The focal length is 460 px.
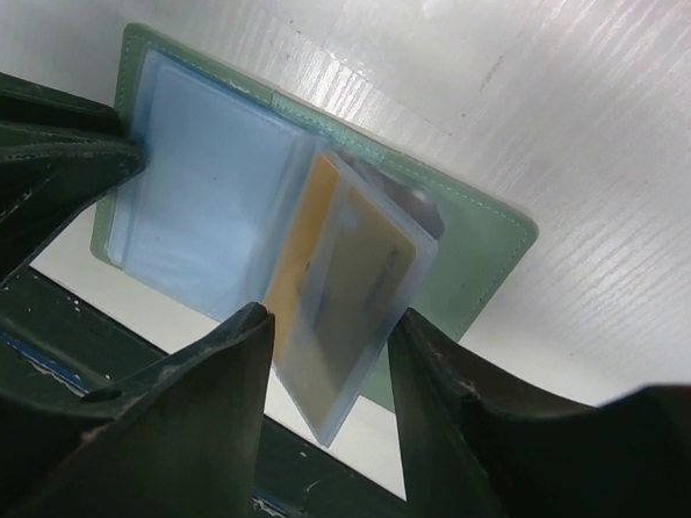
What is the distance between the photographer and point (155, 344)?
0.768ft

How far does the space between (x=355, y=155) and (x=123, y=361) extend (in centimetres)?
18.0

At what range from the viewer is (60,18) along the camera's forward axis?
159mm

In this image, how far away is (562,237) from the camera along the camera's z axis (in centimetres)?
15.6

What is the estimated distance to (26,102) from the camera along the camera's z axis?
0.444ft

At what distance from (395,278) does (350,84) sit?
0.066m

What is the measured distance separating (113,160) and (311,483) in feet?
0.661

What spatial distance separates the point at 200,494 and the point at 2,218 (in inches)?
4.28

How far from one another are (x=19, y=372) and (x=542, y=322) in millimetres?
296

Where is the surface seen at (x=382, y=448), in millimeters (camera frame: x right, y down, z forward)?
(19, 96, 230)

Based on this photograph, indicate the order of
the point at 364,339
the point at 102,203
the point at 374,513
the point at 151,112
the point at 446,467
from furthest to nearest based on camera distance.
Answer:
the point at 374,513
the point at 102,203
the point at 151,112
the point at 364,339
the point at 446,467

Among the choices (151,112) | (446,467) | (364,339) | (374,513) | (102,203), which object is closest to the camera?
(446,467)

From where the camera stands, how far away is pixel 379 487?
0.246m

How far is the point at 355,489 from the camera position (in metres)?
0.252

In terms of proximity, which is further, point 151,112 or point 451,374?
point 151,112

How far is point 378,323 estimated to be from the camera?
0.444 feet

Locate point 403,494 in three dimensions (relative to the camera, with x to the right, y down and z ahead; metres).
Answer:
(0.031, 0.126, 0.244)

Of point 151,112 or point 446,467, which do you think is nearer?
point 446,467

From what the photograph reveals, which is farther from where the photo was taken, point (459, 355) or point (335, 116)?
point (335, 116)

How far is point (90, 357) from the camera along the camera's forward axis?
0.253 m

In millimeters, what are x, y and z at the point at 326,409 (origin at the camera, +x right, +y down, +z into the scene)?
(-6, 51, 156)

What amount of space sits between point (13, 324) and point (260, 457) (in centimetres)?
16.1

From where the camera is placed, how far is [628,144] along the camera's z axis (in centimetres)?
13.7
